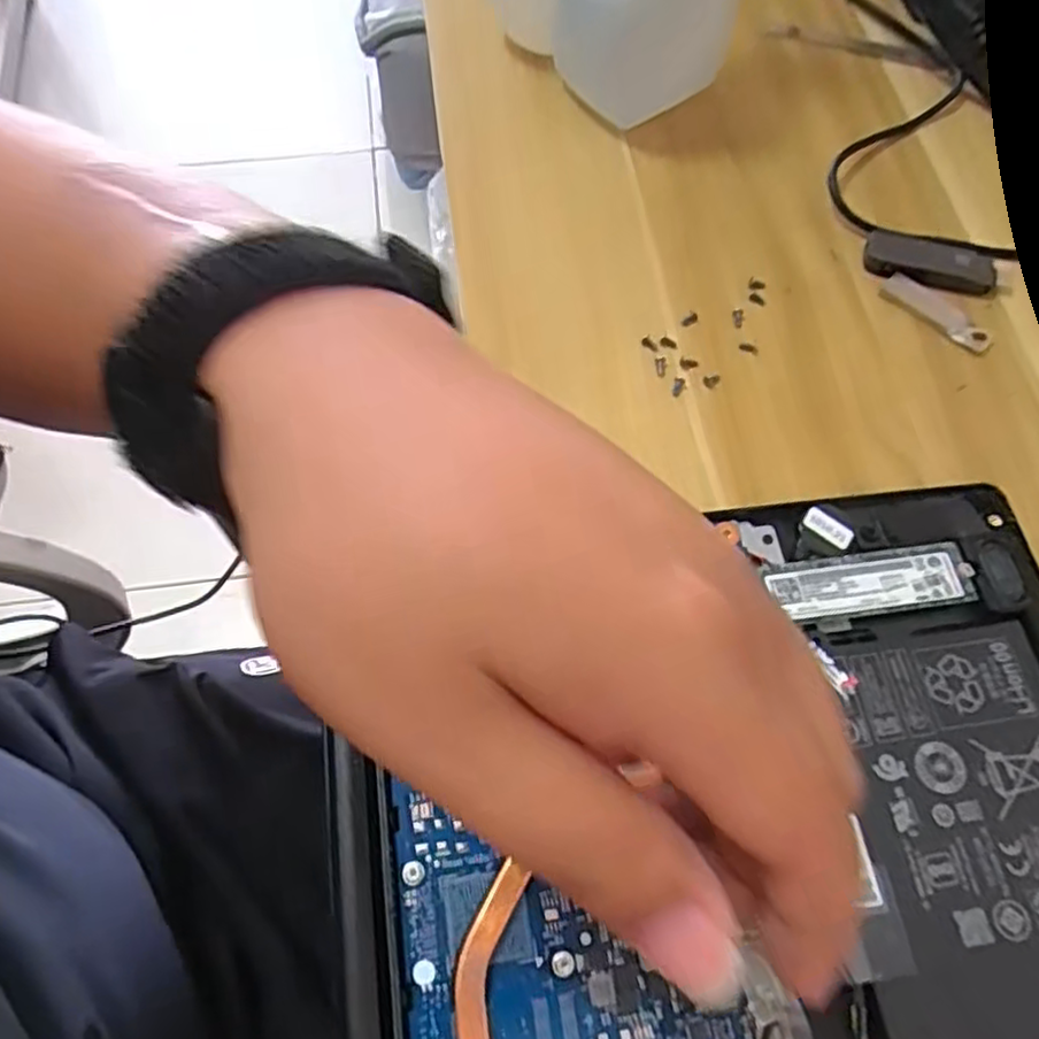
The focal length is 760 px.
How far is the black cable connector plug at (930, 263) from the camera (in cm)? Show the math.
Edges: (863, 249), (997, 279)
Physical size ≈ 5.8 cm
Apparent size = √((997 − 863)² + (279 − 249)²) = 137 px
Depth = focal length × physical size ÷ apparent size = 760 × 5.8 ÷ 137 = 32.2 cm
